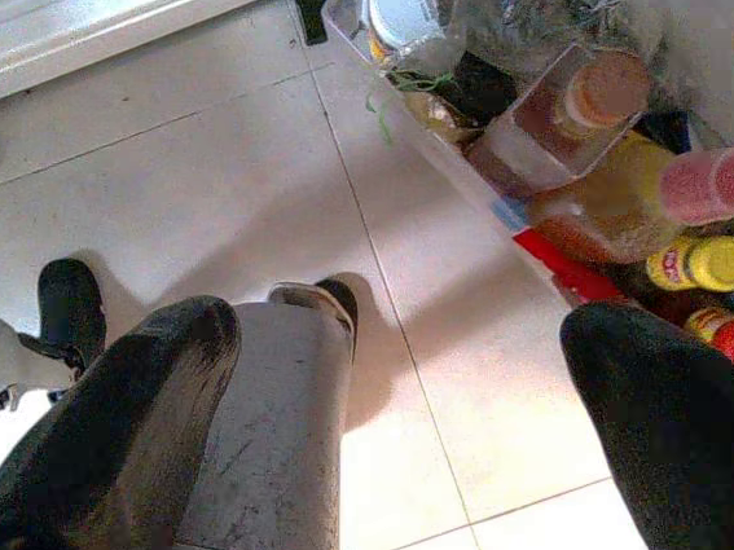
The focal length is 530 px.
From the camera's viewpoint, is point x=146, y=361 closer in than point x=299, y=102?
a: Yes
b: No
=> a
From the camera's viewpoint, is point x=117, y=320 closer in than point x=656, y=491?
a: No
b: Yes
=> a
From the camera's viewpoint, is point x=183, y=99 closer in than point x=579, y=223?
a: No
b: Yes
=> a
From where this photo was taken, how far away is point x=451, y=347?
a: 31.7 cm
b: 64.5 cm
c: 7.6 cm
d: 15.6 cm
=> b
